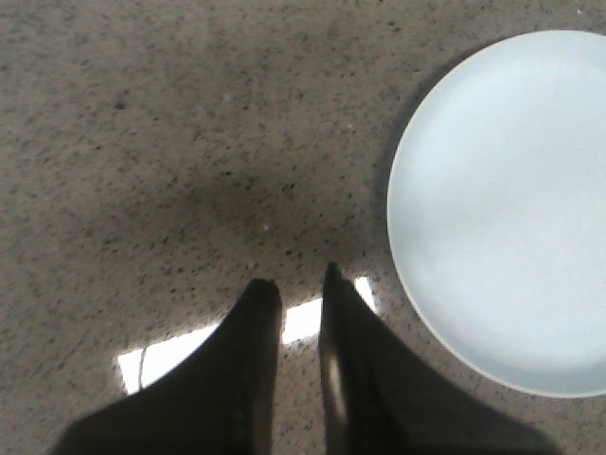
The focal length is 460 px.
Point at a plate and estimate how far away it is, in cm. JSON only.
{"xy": [497, 191], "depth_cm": 24.5}
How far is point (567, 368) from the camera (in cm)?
23.8
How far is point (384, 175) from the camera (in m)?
0.244
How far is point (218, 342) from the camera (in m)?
0.084
